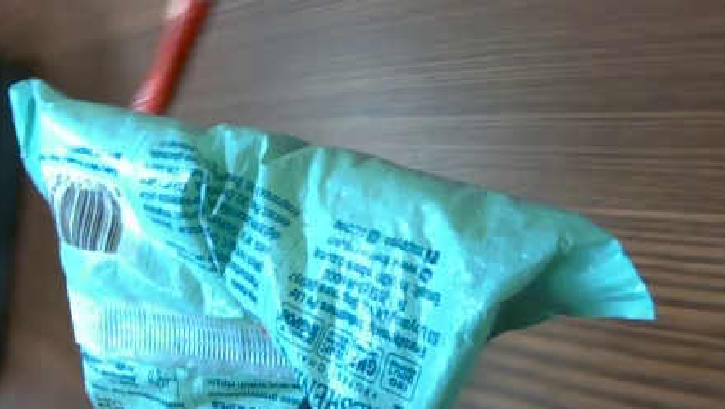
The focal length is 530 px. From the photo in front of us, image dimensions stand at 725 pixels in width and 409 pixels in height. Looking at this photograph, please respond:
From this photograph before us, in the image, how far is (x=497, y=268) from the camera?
0.214 ft

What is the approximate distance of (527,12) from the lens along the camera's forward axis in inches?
8.56

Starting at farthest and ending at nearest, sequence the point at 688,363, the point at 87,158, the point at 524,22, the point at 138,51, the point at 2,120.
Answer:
the point at 2,120
the point at 138,51
the point at 524,22
the point at 688,363
the point at 87,158

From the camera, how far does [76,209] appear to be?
0.096 meters

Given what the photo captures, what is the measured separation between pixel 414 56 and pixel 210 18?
0.555 ft

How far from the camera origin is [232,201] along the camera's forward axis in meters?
0.083

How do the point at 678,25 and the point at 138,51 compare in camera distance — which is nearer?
the point at 678,25

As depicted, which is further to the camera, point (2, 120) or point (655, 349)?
point (2, 120)

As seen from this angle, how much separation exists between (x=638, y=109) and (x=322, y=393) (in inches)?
6.61

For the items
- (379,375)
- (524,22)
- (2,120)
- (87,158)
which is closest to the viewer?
(379,375)

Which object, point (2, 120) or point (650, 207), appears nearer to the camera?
point (650, 207)

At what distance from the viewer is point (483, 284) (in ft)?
0.213

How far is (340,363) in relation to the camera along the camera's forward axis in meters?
0.069

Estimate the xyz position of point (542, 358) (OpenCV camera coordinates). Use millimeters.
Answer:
(68, 58, 198)

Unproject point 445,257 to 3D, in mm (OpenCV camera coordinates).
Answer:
(11, 7, 67)

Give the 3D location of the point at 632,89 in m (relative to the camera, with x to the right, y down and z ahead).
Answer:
(0.098, -0.042, 0.190)

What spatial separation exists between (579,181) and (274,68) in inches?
7.31

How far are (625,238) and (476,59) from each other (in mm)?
97

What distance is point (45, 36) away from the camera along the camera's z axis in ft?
1.684

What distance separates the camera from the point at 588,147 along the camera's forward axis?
0.196 metres

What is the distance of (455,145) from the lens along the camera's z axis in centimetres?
23.1

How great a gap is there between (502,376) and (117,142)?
169mm

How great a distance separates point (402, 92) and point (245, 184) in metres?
0.179
